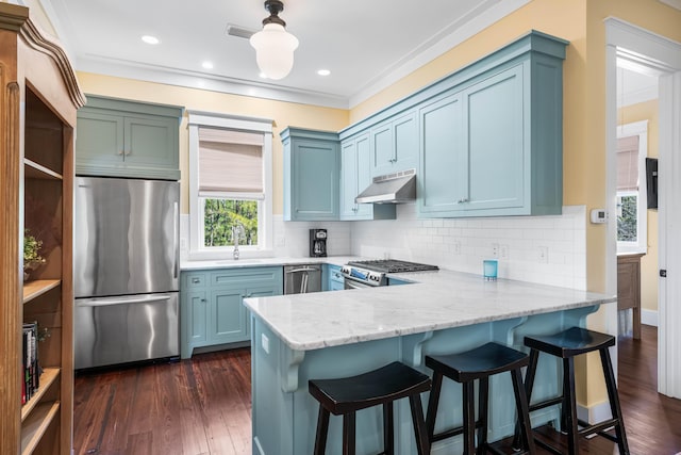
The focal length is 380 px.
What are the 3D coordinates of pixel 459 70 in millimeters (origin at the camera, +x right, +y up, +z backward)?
(871, 1148, -2793)

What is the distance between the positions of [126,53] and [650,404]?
5.43m

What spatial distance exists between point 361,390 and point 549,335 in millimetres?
1378

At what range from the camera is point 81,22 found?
10.7 feet

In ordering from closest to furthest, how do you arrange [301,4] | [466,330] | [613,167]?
[466,330] < [613,167] < [301,4]

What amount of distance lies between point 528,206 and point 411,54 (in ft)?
7.59

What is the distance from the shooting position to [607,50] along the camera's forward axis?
2469 millimetres

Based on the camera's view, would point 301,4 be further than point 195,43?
No

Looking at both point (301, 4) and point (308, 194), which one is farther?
point (308, 194)

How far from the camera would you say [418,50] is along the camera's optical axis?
3.83 m

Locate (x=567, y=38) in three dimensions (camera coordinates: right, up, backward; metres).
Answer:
(1.48, 1.23, -2.48)

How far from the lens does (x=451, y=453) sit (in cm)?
210

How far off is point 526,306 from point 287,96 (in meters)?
3.96

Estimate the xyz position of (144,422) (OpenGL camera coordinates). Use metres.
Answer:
(-1.32, -1.31, -2.56)

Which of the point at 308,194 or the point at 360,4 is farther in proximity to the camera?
the point at 308,194

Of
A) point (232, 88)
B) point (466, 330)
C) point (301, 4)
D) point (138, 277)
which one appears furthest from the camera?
point (232, 88)

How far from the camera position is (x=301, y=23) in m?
3.28

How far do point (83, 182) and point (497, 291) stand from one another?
3446 mm

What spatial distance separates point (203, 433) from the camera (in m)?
2.44

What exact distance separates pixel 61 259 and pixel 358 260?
287 centimetres

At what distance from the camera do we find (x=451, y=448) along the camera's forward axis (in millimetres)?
2096

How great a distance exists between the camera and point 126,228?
343 centimetres

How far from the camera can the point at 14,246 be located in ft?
3.89
